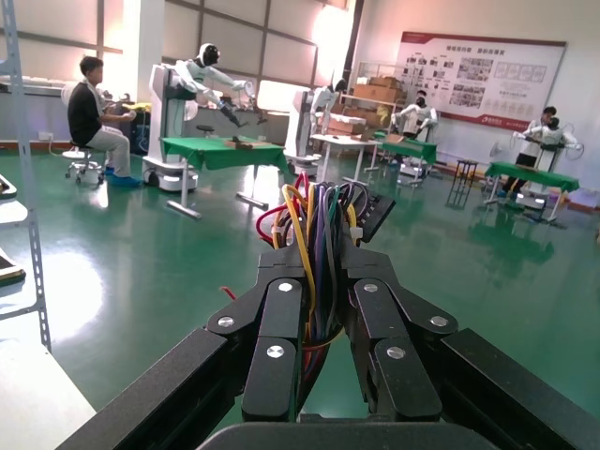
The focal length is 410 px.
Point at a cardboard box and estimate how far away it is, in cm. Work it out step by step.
Pixel: (375, 93)
Edge pixels: (355, 89), (403, 97)
Apparent size = sqrt((403 - 355)**2 + (97 - 89)**2) = 49 px
Actual size ~ 94.4 cm
Distance = focal length * actual size / apparent size = 410 * 94.4 / 49 = 789.9 cm
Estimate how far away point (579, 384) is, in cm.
238.1
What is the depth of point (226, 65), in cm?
664.8
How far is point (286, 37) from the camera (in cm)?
722.5
